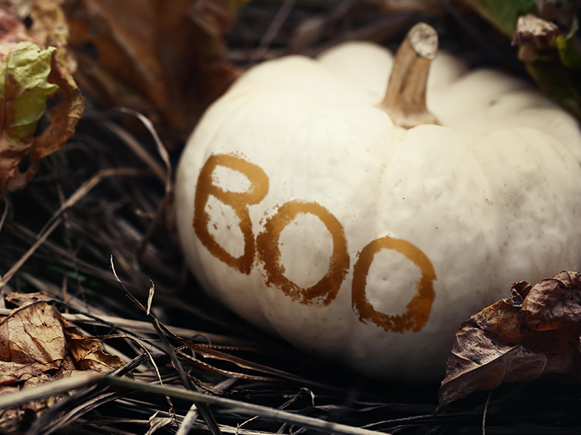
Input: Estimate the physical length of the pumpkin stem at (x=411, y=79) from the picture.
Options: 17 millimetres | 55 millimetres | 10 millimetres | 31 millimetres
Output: 31 millimetres
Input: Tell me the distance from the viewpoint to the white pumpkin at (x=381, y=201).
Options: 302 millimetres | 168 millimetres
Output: 168 millimetres
